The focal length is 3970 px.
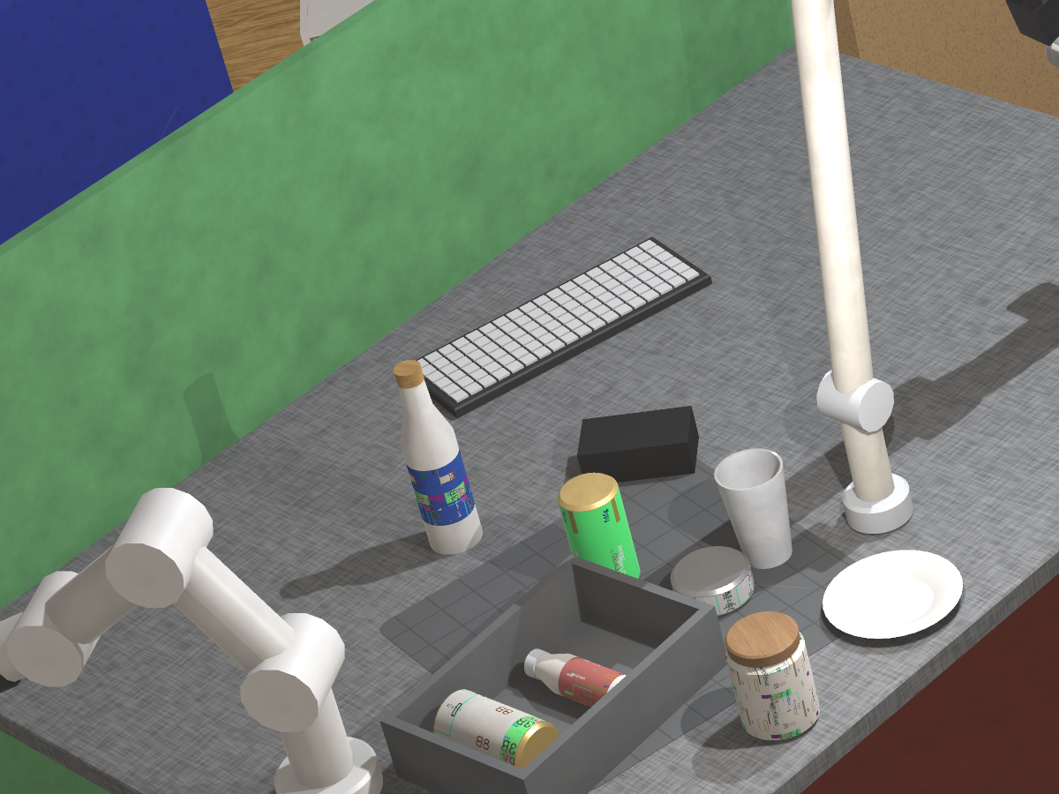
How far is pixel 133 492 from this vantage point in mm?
4548

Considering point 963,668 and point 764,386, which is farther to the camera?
point 963,668

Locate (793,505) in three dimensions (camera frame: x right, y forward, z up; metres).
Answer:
(0.286, 4.287, -0.117)

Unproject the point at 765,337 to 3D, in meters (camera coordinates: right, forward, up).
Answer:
(0.272, 4.568, 0.069)

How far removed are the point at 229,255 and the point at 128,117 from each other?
600mm

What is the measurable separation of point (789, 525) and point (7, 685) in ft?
2.744

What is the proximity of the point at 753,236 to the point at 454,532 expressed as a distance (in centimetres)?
64.0

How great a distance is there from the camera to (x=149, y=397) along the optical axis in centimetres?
452.4

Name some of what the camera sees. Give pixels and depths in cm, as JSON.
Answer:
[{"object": "plate", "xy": [892, 594], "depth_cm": 411.2}, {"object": "bottle", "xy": [572, 676], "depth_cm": 405.6}]

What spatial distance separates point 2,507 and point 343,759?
62.4 centimetres

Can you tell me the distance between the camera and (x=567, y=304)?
468.7 cm

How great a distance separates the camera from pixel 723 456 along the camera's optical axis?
4391 millimetres

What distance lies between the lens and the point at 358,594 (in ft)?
14.212

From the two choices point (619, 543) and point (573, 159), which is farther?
point (573, 159)

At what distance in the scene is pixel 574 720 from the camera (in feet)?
13.320

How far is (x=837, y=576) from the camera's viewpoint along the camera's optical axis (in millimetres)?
4140

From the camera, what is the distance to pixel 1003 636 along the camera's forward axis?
204.82 inches

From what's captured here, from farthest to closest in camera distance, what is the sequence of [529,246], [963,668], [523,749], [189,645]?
[963,668] → [529,246] → [189,645] → [523,749]
